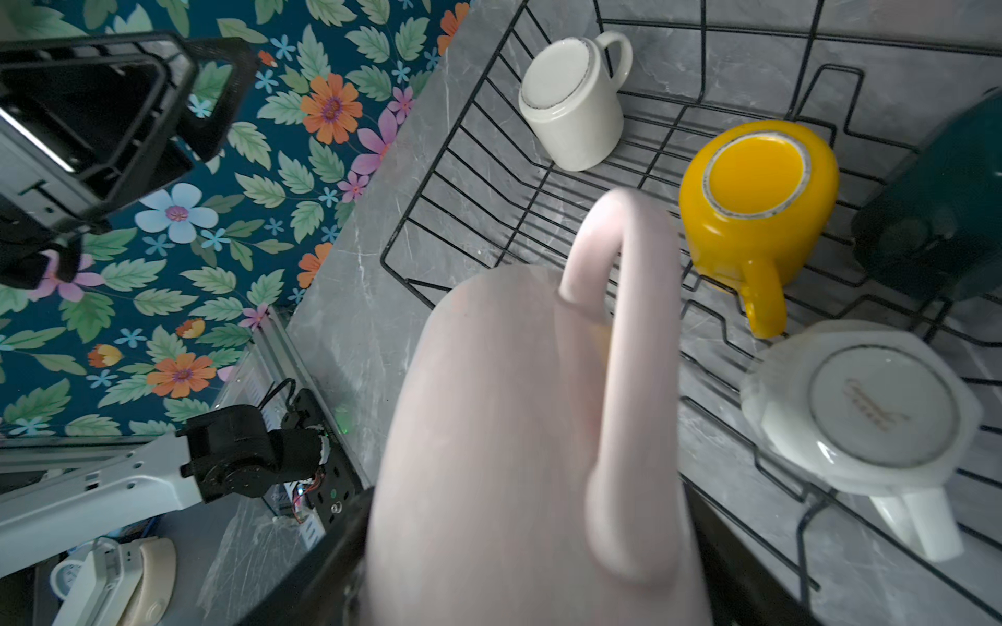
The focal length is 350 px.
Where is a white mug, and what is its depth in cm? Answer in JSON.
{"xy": [569, 103], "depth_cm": 30.2}
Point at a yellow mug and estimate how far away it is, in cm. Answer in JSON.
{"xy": [760, 183], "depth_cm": 19.6}
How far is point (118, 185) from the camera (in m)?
0.165
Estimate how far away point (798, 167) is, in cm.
18.8
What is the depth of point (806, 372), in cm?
15.9
